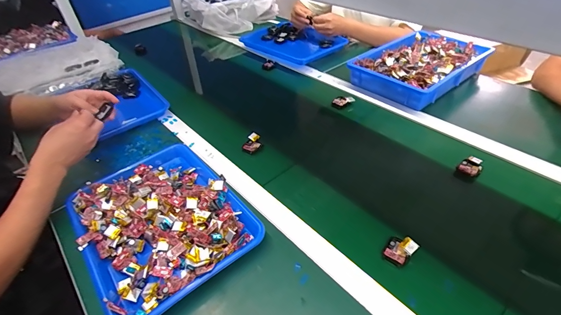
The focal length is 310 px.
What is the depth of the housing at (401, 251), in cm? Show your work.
Edges: (409, 237), (389, 261)
Real size ≈ 4.9 cm
Apparent size = √((409 - 389)² + (261 - 237)²) = 31 px
Depth = focal length · real size / apparent size = 310 · 4.9 / 31 = 49.0 cm
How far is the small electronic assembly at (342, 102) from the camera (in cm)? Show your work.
Edges: (331, 101), (355, 101)
Real size ≈ 6.2 cm
Apparent size = 355 - 331 = 24 px
Depth = focal length · real size / apparent size = 310 · 6.2 / 24 = 80.1 cm
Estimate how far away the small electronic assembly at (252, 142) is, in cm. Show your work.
Edges: (258, 134), (247, 153)
Real size ≈ 5.0 cm
Apparent size = √((258 - 247)² + (153 - 134)²) = 22 px
Depth = focal length · real size / apparent size = 310 · 5.0 / 22 = 70.5 cm
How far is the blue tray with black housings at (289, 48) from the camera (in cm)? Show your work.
Edges: (239, 40), (349, 40)
Real size ≈ 39.3 cm
Apparent size = 349 - 239 = 110 px
Depth = focal length · real size / apparent size = 310 · 39.3 / 110 = 110.8 cm
